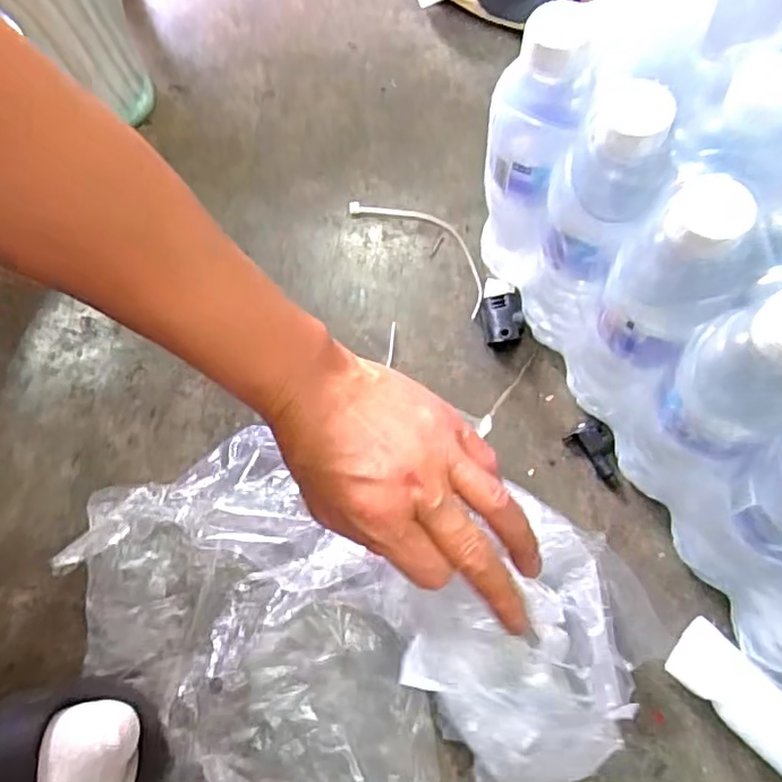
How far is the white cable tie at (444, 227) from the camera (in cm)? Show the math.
Edges: (349, 202), (478, 313)
True size ~ 13.7 cm
Apparent size = sqrt((478 - 349)**2 + (313 - 202)**2) = 170 px
Focal length ~ 650 px
Distance = focal length * true size / apparent size = 650 * 13.7 / 170 = 52.4 cm
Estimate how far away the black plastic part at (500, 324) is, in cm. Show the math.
Edges: (496, 295), (507, 347)
True size ~ 4.0 cm
Apparent size = sqrt((507 - 496)**2 + (347 - 295)**2) = 53 px
Distance = focal length * true size / apparent size = 650 * 4.0 / 53 = 49.1 cm
